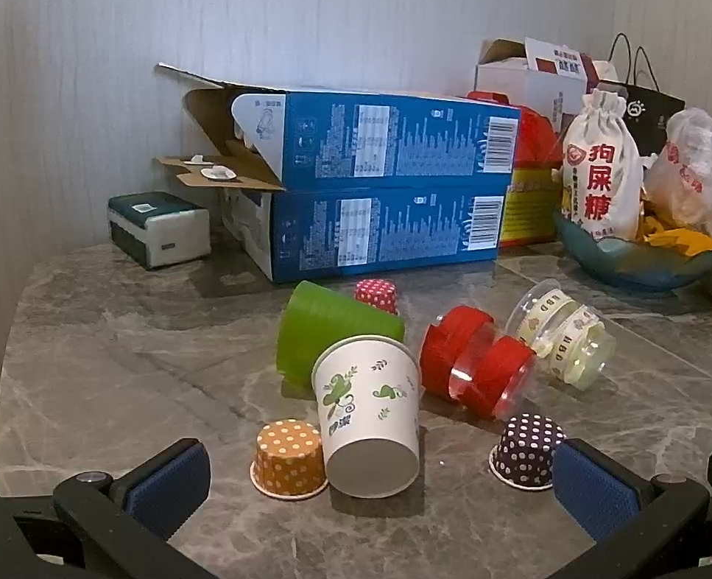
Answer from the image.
point (197, 35) further than 100 centimetres from cam no
the depth at point (278, 263)? A rough figure will do. Tell me briefly. Maybe 57 centimetres.
What is the depth separation between point (502, 375) and point (105, 172), the farther of the two? A rough figure will do. Tell me briefly. 33 centimetres.
